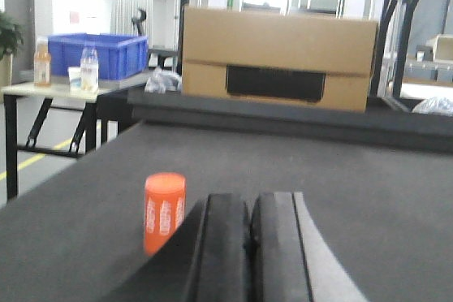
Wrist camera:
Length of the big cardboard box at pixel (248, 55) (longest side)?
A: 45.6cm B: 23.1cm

A

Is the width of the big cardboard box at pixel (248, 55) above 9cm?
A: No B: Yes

B

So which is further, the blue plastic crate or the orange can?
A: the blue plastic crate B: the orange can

A

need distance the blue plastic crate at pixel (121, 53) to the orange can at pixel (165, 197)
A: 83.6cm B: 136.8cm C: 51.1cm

B

